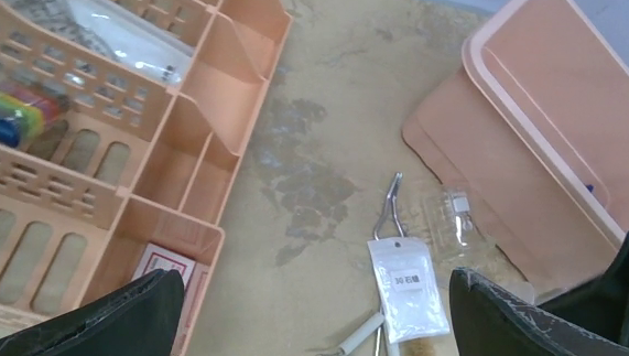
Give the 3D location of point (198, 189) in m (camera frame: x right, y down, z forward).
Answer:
(-0.093, 0.009, 0.390)

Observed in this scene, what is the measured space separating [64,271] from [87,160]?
8.6 cm

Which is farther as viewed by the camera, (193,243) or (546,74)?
(546,74)

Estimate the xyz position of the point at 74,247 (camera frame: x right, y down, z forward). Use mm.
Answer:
(-171, 50, 342)

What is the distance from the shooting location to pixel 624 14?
72.9 cm

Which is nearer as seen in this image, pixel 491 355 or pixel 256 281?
pixel 491 355

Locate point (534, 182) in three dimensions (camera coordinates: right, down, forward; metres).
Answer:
(0.197, 0.004, 0.413)

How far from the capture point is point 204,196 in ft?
1.278

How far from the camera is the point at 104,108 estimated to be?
14.34 inches

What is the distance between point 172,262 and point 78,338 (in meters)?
0.271

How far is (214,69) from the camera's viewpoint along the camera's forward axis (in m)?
0.417

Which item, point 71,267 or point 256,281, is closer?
point 71,267

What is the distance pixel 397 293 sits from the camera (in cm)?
42.3

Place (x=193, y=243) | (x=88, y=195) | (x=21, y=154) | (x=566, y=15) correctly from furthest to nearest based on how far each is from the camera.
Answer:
1. (x=566, y=15)
2. (x=193, y=243)
3. (x=88, y=195)
4. (x=21, y=154)

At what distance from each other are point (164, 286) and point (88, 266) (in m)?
0.242

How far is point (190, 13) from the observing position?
0.370m

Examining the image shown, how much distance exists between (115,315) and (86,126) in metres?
0.310

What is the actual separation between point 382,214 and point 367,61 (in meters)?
0.183

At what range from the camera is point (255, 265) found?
0.396 metres

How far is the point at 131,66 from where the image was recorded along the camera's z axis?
0.374 meters

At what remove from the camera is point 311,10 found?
531 millimetres

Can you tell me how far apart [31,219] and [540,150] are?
1.283 ft

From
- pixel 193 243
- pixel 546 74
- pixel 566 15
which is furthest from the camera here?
pixel 546 74
